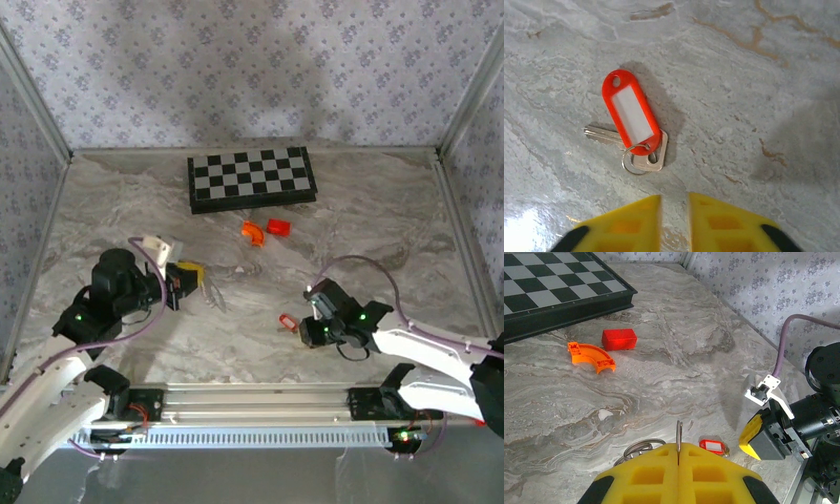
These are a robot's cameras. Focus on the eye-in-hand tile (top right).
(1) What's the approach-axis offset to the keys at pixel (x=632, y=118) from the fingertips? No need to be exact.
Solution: about 3 centimeters
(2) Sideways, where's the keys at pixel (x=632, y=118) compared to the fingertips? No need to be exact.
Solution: 2 centimeters to the left
